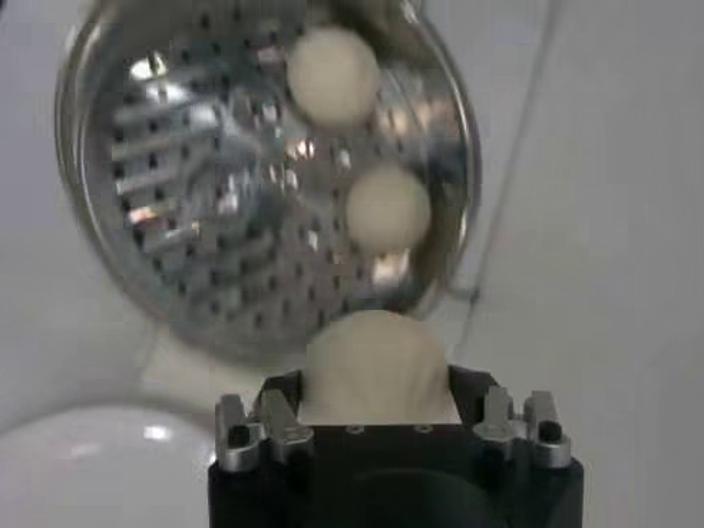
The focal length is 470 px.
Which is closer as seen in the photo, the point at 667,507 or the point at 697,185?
the point at 667,507

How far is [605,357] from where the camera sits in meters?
0.45

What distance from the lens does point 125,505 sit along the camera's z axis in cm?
45.6

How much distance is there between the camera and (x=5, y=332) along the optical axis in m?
0.43

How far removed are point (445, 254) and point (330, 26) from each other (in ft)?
0.71

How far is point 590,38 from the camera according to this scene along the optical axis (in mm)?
644

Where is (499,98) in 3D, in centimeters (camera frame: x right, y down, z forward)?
(21.0, -23.5, 67.2)

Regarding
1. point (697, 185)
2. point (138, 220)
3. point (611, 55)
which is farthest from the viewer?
point (611, 55)

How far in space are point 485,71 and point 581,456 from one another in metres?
0.51

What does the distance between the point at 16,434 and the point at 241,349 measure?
22.6cm

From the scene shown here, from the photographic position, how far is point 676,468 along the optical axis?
0.36m

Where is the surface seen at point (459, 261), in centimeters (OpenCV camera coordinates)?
(8.4, -0.2, 36.9)

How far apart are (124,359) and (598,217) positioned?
524 millimetres

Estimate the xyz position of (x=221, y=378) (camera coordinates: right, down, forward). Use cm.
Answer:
(-8.6, 7.5, 31.1)

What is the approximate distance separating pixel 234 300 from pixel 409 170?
187 millimetres

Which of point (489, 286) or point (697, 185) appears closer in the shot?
point (697, 185)

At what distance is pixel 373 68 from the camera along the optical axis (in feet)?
1.24

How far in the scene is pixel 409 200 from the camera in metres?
0.38

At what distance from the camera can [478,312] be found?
0.62 meters

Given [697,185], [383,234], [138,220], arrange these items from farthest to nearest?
[697,185], [383,234], [138,220]

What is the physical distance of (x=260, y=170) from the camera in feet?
1.25

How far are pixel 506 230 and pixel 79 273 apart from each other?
513 millimetres

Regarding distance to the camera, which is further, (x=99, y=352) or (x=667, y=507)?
(x=99, y=352)
